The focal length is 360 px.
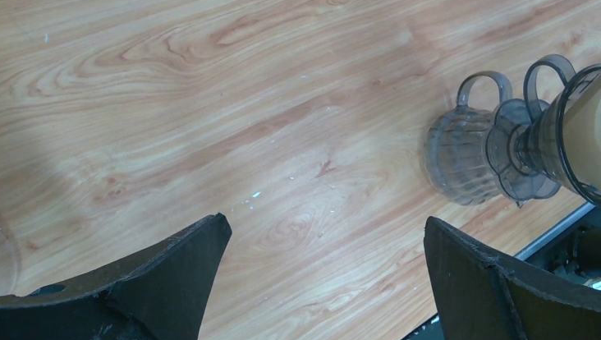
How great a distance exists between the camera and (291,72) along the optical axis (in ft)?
1.192

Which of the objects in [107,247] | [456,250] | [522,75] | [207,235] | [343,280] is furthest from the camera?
[522,75]

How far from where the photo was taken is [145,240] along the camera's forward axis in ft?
1.053

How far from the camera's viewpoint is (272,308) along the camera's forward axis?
0.343 m

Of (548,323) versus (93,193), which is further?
(93,193)

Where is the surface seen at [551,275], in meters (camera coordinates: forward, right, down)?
(0.084, 0.063, 0.027)

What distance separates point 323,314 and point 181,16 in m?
0.319

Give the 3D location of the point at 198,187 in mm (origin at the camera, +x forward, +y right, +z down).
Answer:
(334, -93, 16)

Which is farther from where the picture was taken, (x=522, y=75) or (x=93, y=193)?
(x=522, y=75)

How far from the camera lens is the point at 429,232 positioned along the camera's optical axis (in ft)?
0.453

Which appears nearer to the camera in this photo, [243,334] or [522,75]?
[243,334]

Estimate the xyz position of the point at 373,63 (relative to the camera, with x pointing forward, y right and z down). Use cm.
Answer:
(38.6, 8.0, -11.6)

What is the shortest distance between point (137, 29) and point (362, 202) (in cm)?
26.9

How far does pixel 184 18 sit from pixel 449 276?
329mm

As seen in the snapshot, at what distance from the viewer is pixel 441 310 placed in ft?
0.398

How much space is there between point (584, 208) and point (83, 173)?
58.3 cm

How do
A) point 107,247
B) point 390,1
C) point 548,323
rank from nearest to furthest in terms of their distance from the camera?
point 548,323, point 107,247, point 390,1

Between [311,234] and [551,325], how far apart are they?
29.8cm

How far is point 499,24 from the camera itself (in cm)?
43.2

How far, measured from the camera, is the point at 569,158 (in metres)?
0.228

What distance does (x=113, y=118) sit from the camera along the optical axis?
0.322 meters

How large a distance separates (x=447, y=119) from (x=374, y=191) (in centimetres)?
11.0

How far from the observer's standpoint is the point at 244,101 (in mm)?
350
